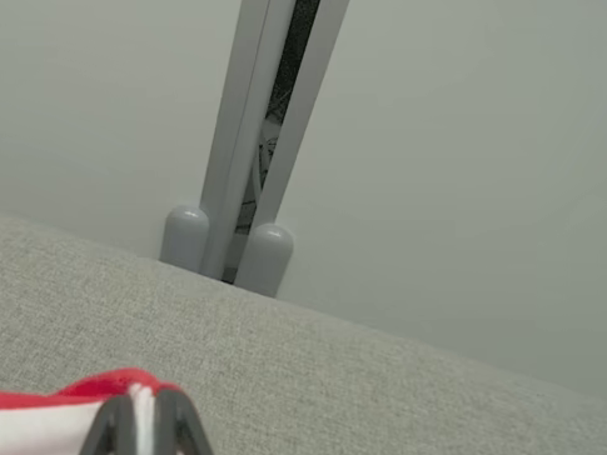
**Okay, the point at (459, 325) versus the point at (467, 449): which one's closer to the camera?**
I'd say the point at (467, 449).

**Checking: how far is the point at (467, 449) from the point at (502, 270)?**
About 31.3 cm.

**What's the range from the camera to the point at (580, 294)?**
52.2 cm, roughly.

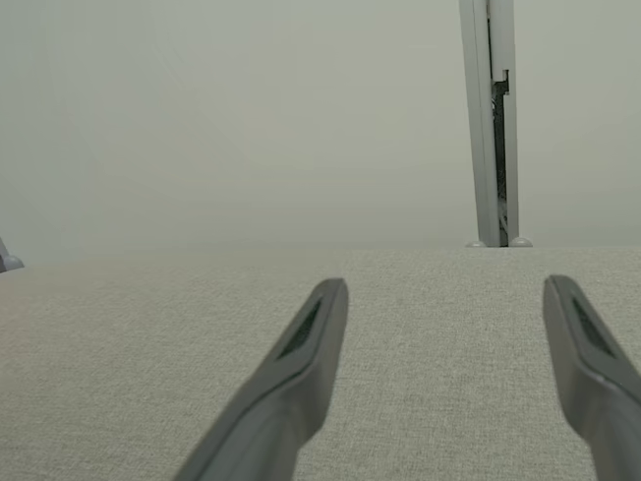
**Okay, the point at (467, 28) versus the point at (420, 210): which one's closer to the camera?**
I'd say the point at (467, 28).

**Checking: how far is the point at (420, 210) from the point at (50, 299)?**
About 49.1 cm.

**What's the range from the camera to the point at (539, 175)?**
68.6 cm, roughly.

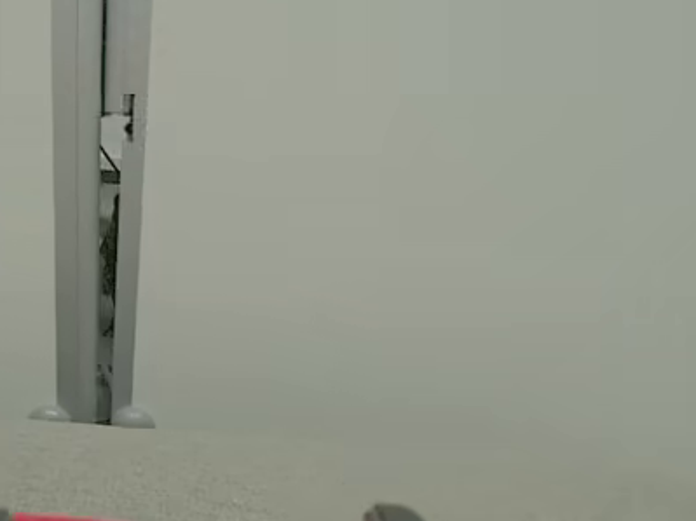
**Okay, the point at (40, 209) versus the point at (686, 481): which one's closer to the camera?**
I'd say the point at (686, 481).

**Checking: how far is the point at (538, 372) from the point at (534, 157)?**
About 17.7 cm.

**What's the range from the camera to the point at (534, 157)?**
72.3 cm, roughly.

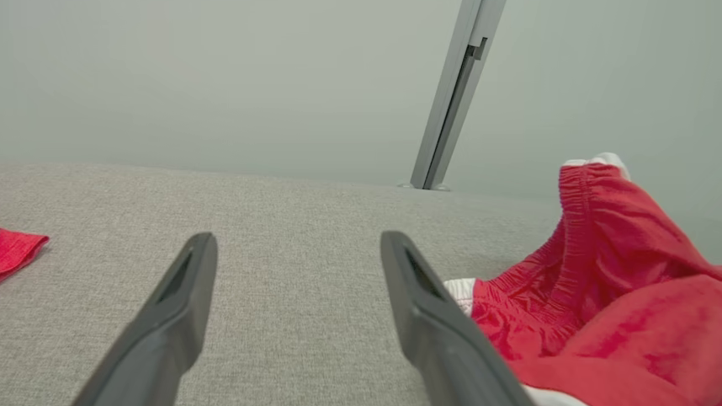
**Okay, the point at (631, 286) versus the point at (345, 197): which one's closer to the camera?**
I'd say the point at (631, 286).

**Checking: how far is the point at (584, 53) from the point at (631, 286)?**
About 61.1 cm.

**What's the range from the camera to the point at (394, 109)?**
71.5 cm, roughly.

